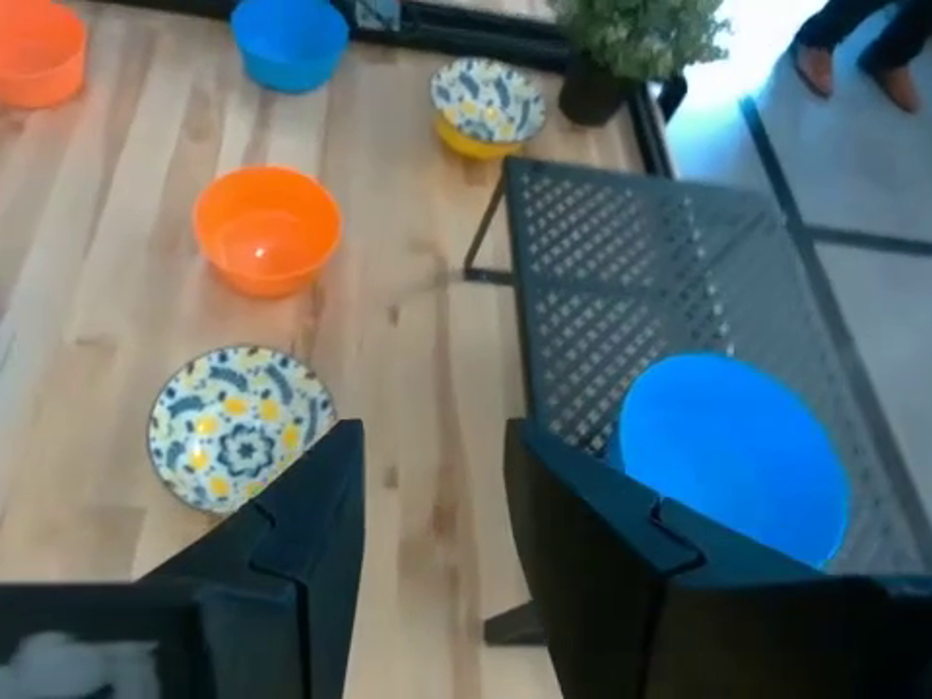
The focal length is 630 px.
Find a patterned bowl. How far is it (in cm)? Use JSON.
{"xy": [243, 410], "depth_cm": 46.2}
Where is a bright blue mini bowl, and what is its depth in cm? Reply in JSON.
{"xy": [723, 437], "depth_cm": 34.1}
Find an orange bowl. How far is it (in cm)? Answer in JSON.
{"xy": [265, 210], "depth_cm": 56.0}
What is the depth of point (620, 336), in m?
0.40
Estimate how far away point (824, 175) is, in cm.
224.0
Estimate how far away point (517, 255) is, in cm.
42.1
